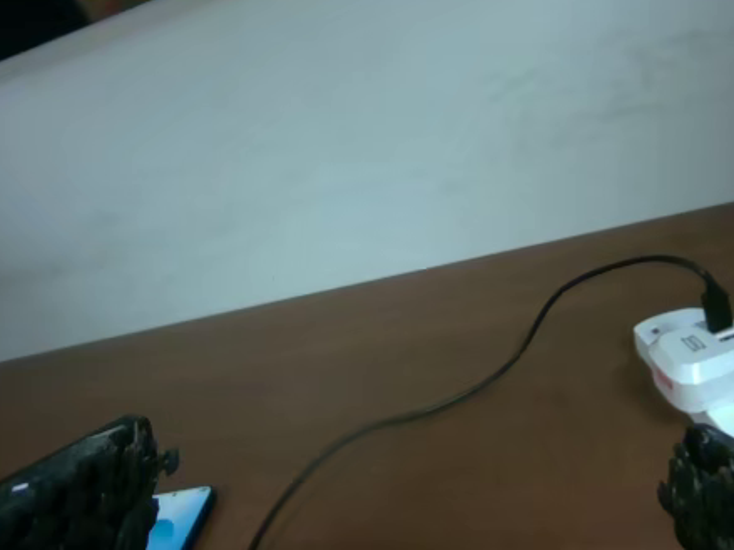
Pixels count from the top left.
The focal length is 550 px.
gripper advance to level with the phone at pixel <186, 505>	23 centimetres
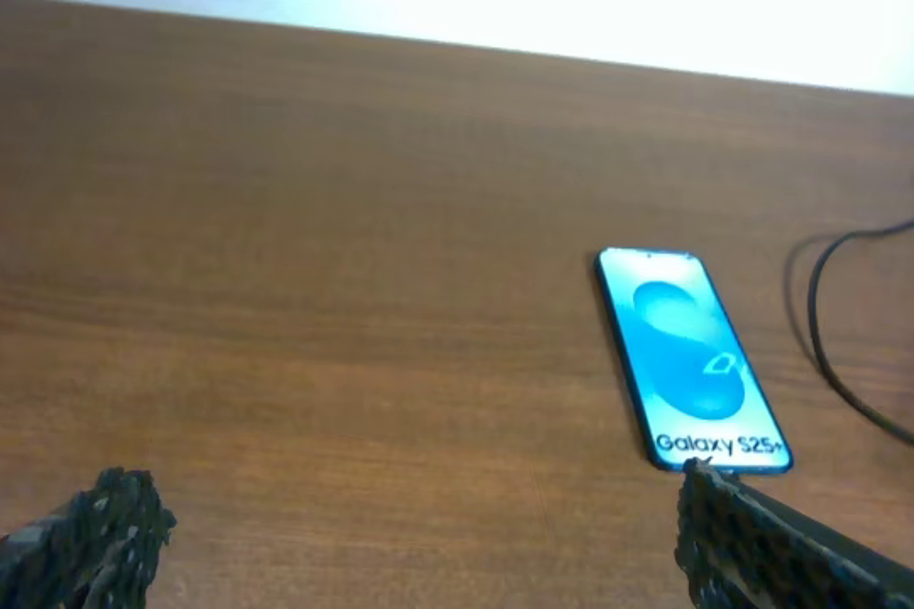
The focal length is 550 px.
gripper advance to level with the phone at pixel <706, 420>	17 centimetres
